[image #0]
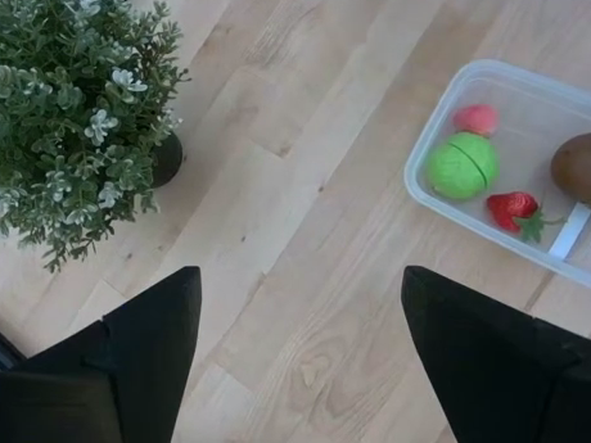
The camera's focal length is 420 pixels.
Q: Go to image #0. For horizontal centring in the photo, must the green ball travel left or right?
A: Left.
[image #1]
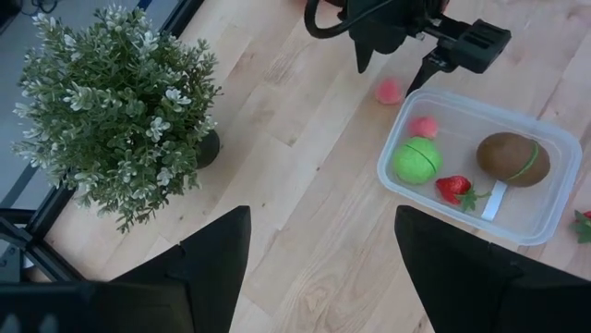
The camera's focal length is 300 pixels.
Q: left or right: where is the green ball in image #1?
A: Right.
